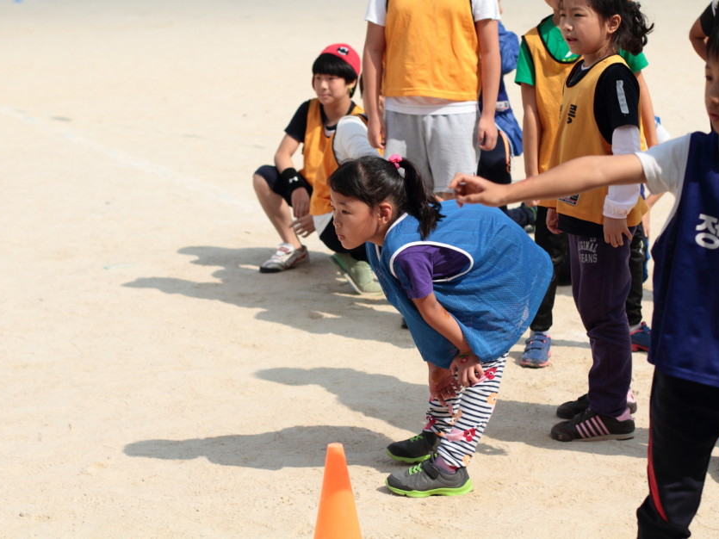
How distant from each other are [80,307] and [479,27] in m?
3.33

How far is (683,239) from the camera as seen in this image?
190 inches

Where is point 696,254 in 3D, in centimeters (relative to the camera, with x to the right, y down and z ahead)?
(85, -4, 482)

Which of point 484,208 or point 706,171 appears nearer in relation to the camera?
point 706,171

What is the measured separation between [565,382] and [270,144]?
13693 millimetres

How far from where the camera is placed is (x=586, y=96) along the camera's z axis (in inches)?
296

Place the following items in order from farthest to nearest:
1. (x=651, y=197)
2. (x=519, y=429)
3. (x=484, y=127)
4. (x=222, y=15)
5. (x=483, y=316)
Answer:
1. (x=222, y=15)
2. (x=651, y=197)
3. (x=484, y=127)
4. (x=519, y=429)
5. (x=483, y=316)

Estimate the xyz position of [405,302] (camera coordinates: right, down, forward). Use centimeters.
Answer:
(17, 12, 695)

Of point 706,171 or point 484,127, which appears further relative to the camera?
point 484,127

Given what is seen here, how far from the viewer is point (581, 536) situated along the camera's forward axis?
6433 mm

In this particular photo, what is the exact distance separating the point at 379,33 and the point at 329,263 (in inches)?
150

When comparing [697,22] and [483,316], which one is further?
[697,22]

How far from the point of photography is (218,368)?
9.96 metres

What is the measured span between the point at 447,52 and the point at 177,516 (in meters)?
4.21

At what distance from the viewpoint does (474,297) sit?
6.96 m

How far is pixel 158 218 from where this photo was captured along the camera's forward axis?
55.3 ft

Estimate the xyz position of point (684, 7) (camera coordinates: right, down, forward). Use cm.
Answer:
(825, -665, 4839)

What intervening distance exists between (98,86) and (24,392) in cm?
2448

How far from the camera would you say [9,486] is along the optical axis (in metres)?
7.38

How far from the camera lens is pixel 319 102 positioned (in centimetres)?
1293

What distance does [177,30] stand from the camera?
173ft

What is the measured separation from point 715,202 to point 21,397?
521 centimetres

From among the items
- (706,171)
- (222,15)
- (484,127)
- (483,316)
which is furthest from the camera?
(222,15)
